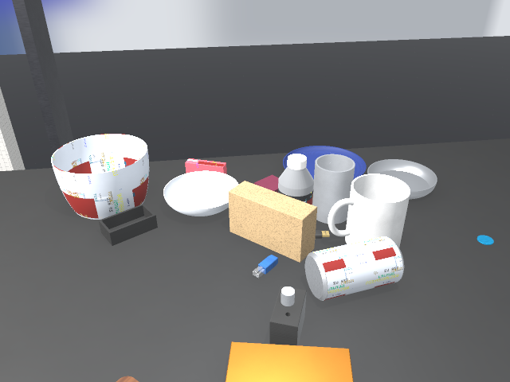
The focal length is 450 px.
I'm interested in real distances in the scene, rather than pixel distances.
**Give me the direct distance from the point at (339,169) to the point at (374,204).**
14.9 centimetres

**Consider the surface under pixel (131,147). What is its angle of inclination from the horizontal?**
87 degrees

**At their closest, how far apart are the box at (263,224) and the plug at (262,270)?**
2.1 centimetres

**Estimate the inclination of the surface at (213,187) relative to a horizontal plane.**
36 degrees

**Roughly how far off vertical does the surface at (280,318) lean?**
89 degrees

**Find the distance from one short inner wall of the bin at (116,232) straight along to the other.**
7.4 centimetres

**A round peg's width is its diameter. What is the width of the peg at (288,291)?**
1.7 centimetres

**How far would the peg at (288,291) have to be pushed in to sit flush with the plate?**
1.7 centimetres

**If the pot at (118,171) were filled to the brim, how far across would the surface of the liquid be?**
15.9 centimetres

